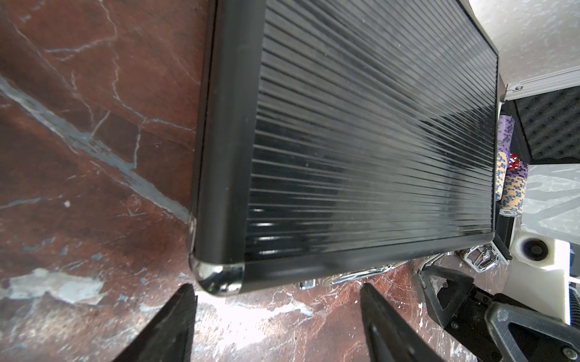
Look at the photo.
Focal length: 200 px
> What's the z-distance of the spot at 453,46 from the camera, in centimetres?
Around 17.4 cm
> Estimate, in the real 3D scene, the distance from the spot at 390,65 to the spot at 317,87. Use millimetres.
Around 66 mm
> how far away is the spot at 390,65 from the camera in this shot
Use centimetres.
Around 12.8 cm
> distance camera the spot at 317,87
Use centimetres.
Around 9.5 cm
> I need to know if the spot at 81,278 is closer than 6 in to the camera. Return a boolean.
True
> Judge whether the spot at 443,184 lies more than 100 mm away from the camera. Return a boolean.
True
